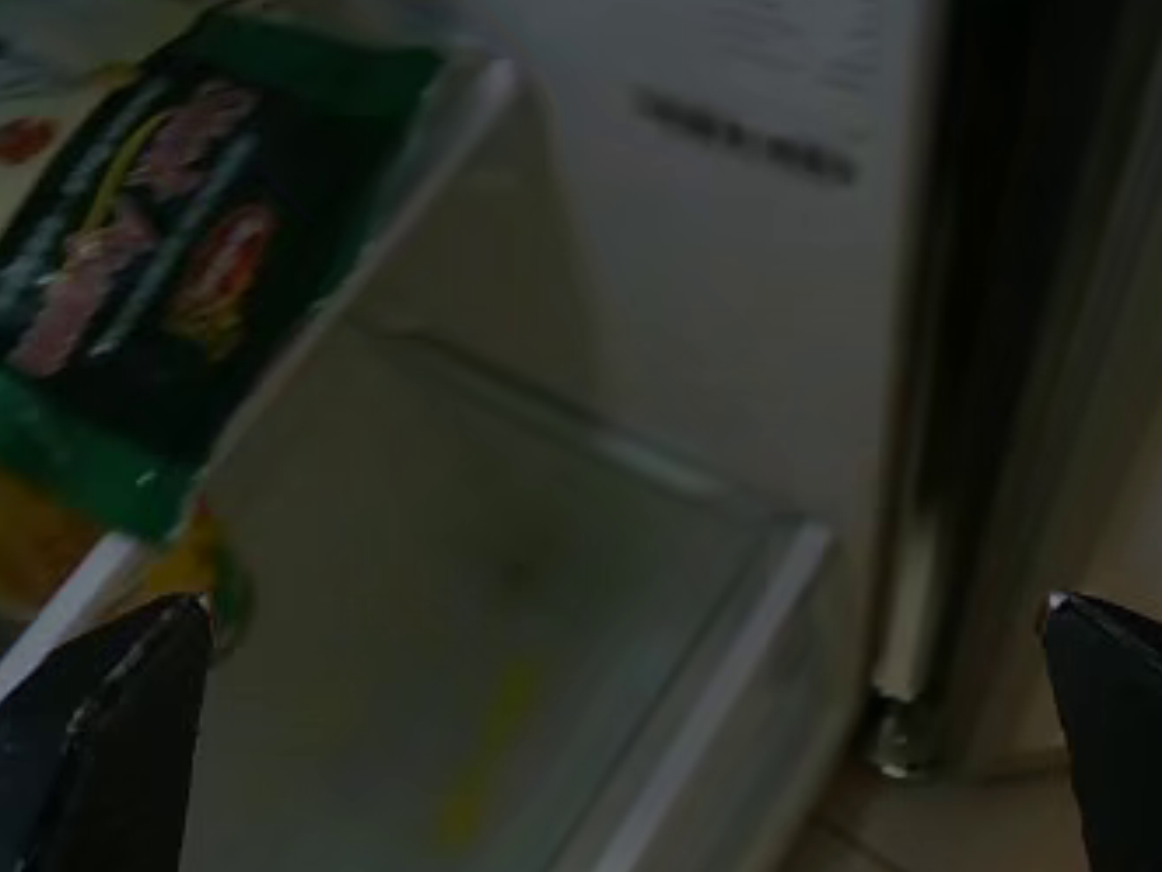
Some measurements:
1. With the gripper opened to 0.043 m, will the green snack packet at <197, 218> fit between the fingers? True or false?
false
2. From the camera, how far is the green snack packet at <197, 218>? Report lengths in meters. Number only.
0.443
